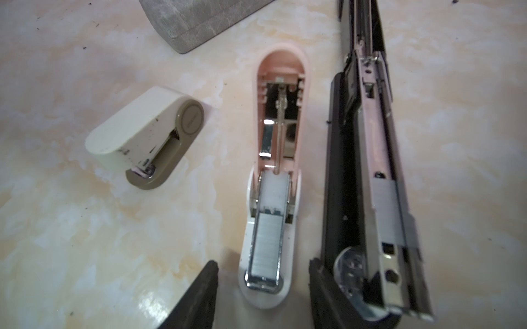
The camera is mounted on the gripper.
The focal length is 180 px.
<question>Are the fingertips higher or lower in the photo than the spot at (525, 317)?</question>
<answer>The fingertips are higher in the photo.</answer>
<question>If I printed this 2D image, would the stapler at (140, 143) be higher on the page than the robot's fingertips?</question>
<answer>Yep.</answer>
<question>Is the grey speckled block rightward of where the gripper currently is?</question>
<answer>Nope</answer>
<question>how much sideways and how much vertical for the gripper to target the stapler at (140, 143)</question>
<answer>Move 0.066 metres left and 0.052 metres up to align with the stapler at (140, 143).</answer>
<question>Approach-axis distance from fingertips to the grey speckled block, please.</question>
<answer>0.137 metres forward.</answer>
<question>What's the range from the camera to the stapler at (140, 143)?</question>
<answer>The camera is 0.102 metres from the stapler at (140, 143).</answer>
